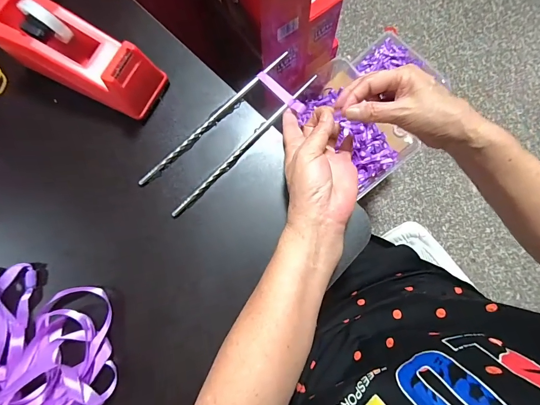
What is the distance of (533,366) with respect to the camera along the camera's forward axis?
0.194m

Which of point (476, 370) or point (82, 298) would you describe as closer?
point (476, 370)

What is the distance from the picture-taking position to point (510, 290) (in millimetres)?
1035

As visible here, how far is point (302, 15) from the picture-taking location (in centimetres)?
52.8

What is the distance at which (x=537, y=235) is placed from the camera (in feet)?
0.945

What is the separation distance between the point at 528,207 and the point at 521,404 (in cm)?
19.1

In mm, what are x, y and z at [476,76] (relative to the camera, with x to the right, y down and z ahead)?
(873, -531, 1225)

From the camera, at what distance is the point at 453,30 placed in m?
1.276

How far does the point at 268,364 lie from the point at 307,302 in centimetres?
5.9

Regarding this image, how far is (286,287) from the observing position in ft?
0.899

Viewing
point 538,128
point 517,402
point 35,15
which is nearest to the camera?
point 517,402

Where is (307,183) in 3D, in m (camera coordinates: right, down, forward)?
(0.035, -0.017, 0.277)

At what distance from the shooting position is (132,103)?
33.9cm

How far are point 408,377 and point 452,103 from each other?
0.238 metres

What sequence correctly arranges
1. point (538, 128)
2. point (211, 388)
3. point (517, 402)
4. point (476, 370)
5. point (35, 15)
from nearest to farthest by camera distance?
point (517, 402) < point (476, 370) < point (211, 388) < point (35, 15) < point (538, 128)

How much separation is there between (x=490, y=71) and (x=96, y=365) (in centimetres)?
159.3

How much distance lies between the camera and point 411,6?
4.322 ft

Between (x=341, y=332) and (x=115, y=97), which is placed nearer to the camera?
(x=115, y=97)

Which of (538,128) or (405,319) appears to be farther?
(538,128)

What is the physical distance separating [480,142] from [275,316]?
0.245 metres

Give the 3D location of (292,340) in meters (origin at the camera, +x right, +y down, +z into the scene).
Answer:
(0.021, 0.117, 0.268)

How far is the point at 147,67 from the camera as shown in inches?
12.97

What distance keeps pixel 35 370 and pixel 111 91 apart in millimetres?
269
